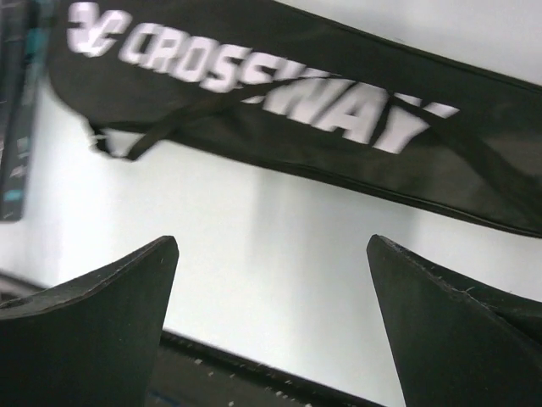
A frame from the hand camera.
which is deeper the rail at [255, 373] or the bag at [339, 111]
the rail
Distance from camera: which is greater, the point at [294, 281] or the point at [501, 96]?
the point at [294, 281]
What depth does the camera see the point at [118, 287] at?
9.2cm
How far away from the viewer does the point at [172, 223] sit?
40.0cm
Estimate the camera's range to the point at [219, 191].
37.3cm
